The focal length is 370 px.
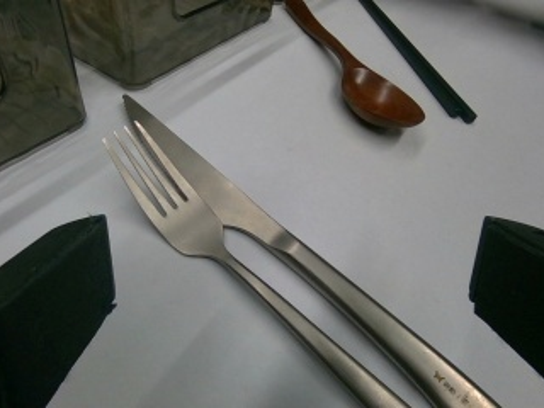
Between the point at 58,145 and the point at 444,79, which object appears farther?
the point at 444,79

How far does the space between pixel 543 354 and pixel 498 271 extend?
0.055 feet

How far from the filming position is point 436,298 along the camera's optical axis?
0.519 feet

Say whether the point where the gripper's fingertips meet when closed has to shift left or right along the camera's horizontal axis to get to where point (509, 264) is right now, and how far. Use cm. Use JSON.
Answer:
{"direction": "right", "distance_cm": 4.3}

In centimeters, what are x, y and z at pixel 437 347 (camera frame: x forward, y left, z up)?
(14.4, -6.4, -5.6)

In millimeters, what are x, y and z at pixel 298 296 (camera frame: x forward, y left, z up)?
(148, -10, -37)

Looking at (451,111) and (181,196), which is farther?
(451,111)

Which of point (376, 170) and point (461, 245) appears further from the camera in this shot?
point (376, 170)

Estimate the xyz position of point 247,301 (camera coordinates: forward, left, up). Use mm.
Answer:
(143, 10, -38)

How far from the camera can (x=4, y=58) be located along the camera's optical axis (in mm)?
139

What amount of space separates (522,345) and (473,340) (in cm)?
8.3

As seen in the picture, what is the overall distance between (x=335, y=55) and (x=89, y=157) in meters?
0.177

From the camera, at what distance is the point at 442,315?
15.4 cm

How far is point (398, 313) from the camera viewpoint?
0.495 ft

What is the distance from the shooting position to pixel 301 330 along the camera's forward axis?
5.39 inches

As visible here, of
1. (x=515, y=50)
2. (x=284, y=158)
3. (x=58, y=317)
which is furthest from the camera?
(x=515, y=50)

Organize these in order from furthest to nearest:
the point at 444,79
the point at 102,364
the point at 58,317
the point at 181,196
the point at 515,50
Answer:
the point at 515,50
the point at 444,79
the point at 181,196
the point at 102,364
the point at 58,317

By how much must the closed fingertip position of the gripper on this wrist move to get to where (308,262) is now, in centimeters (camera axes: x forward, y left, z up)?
(4.0, -1.0, -1.7)

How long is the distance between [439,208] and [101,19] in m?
0.201

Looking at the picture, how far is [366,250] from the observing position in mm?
168

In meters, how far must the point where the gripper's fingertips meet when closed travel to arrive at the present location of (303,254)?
0.045

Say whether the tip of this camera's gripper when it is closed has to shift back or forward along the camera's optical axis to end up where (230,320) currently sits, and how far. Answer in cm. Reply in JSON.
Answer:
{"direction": "forward", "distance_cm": 2.4}

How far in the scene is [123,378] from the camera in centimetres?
11.9

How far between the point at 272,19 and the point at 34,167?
0.708 ft

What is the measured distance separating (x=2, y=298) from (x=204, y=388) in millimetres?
84

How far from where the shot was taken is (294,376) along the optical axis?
12.8 cm

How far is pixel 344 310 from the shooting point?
14.5 centimetres
